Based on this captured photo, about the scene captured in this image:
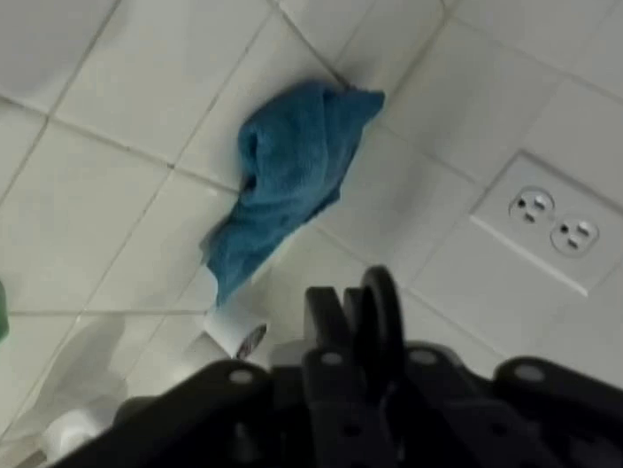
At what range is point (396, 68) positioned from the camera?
1.984 ft

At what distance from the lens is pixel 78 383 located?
0.450 meters

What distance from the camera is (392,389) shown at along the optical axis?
12.7 cm

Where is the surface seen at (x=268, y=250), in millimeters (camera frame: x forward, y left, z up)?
(522, 35, -13)

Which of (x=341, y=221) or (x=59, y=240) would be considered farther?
(x=341, y=221)

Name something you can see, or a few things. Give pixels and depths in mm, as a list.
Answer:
- wall outlet (557, 222): 620 mm

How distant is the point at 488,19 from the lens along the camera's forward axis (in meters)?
0.637

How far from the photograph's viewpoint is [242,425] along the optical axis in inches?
4.44

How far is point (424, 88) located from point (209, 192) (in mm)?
296

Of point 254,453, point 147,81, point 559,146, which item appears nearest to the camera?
point 254,453

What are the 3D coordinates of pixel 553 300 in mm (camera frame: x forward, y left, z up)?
(623, -217, -61)

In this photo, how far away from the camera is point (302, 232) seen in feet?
2.289

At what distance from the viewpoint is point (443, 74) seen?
650 mm

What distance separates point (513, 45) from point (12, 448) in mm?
545

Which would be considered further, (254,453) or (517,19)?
(517,19)

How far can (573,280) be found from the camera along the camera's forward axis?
61.7 centimetres

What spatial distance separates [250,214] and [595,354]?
0.343 m

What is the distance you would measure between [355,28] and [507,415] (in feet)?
1.376
